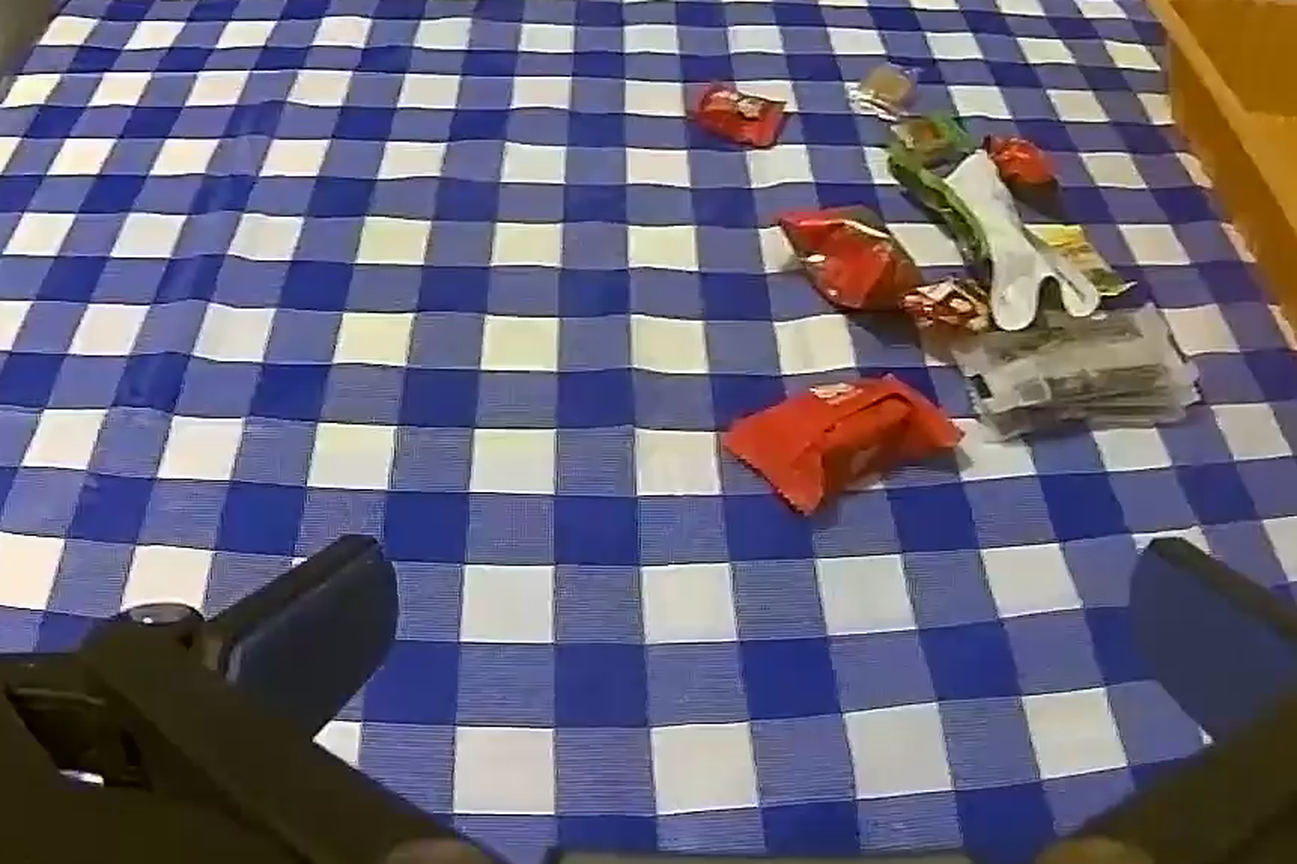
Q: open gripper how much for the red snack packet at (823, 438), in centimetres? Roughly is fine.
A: Maybe 3 centimetres.
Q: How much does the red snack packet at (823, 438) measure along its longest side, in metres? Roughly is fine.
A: About 0.06 metres.
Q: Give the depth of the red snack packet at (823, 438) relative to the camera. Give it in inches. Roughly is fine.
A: It's roughly 14 inches from the lens.
